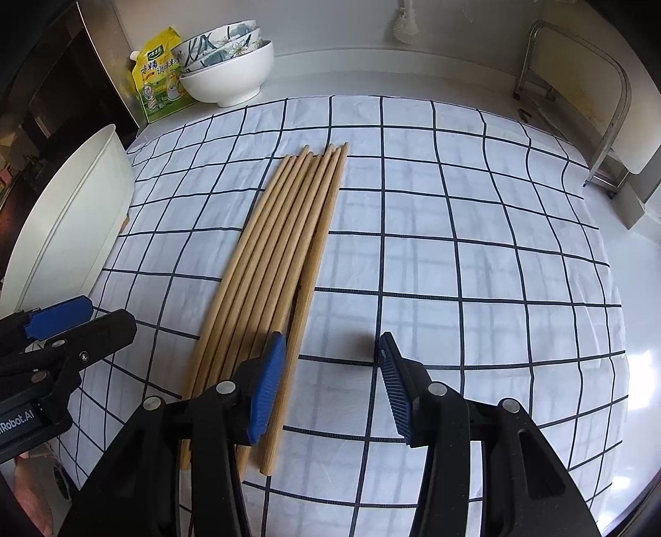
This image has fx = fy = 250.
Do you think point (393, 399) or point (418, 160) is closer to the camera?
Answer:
point (393, 399)
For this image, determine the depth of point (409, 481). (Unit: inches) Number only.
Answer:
3.7
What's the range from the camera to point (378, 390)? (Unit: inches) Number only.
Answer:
4.5
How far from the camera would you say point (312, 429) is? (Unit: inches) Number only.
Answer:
4.3
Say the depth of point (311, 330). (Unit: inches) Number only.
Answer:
5.2
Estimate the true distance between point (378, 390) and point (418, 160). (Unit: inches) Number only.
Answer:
6.7
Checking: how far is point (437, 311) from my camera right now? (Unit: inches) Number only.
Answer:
5.1
